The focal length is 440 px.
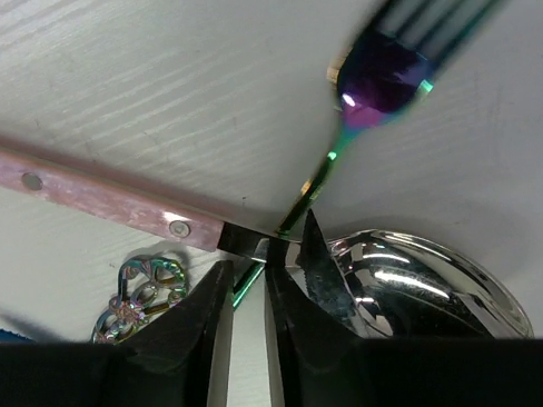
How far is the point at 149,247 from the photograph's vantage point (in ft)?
0.484

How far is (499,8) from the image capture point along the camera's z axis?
0.106m

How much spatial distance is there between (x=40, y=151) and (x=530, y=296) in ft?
0.542

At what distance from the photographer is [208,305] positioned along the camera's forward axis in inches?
3.95

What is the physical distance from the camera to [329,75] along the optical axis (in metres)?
0.115

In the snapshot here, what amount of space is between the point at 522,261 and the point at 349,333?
8.6 cm

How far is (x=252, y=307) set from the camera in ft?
0.523

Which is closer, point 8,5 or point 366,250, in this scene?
point 8,5

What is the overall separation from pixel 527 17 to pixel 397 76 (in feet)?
0.104

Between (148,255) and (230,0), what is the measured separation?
86 mm

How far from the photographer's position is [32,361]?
0.106 ft

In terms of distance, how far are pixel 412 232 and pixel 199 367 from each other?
0.305 feet

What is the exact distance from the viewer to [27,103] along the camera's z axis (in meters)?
0.123

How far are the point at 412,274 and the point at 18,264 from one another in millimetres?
136

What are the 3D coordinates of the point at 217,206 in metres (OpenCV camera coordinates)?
(-0.017, 0.001, 0.137)

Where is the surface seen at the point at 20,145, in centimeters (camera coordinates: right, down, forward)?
(-7.7, -1.8, 12.9)

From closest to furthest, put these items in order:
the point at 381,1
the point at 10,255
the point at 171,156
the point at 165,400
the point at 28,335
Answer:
1. the point at 165,400
2. the point at 381,1
3. the point at 171,156
4. the point at 10,255
5. the point at 28,335

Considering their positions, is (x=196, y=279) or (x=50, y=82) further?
(x=196, y=279)

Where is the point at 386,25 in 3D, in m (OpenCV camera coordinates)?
(0.028, -0.043, 0.107)

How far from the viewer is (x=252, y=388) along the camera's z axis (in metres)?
0.183

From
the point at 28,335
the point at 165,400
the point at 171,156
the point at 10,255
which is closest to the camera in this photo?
the point at 165,400

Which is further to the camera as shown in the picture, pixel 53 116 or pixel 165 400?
pixel 53 116

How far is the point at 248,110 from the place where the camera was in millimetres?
121
